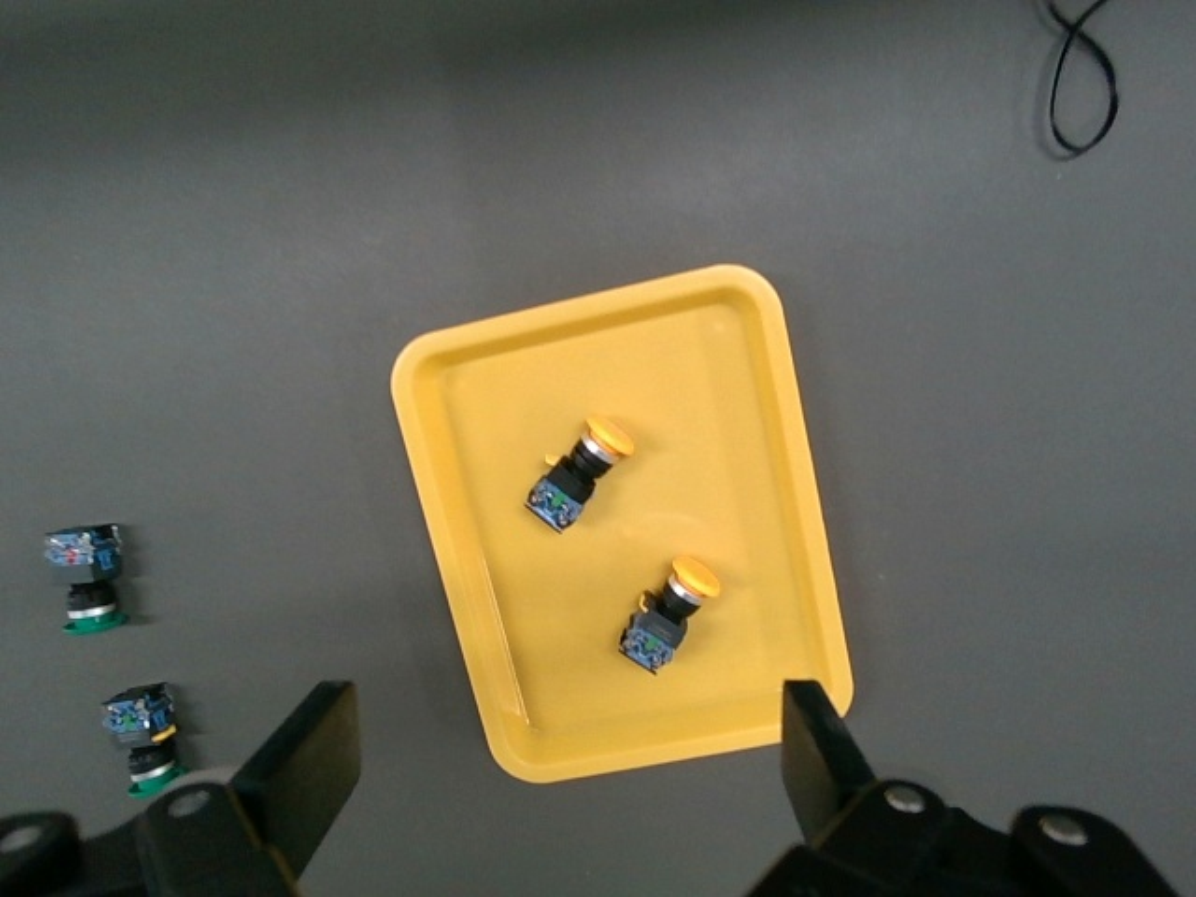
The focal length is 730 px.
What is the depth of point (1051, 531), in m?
0.50
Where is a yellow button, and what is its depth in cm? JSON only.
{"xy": [692, 570], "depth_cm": 50.1}
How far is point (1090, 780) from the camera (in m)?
0.53
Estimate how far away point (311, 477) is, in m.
0.54
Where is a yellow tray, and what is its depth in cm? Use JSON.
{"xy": [679, 355], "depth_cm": 50.0}
